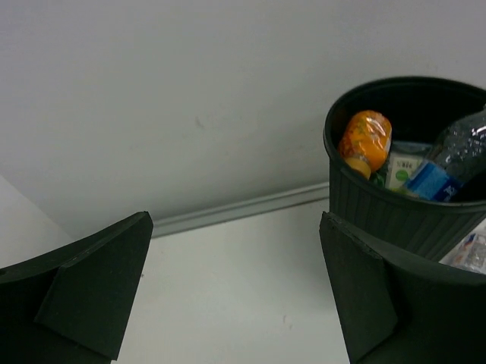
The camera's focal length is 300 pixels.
1. How far is it, along the gripper's heading, from the fingertips to the orange bottle at pixel (363,147)?
201 millimetres.
2. How far ahead along the tool axis is the blue-labelled bottle at pixel (456,158) from the TCP?
172 millimetres.
3. How big is the sideways gap from the hand to the orange bottle at pixel (363,147), and which way?
162 millimetres to the right.
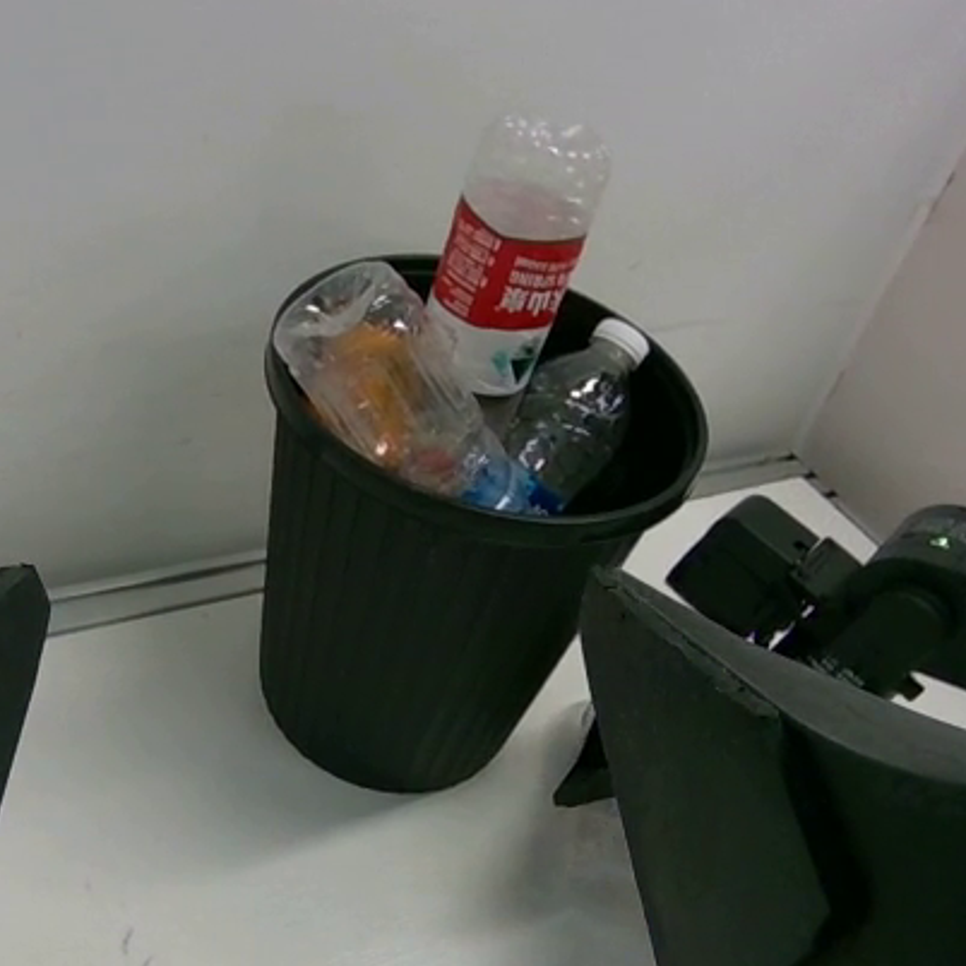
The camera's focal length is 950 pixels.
4. How far is it, along the gripper's heading, from the fingertips to the red-labelled bottle?
284 millimetres.
5. How far ahead along the tool axis is the white cap from the TCP?
326 millimetres.
6. How big is the sideways gap from the hand to the white cap, and which way?
161 millimetres to the right.
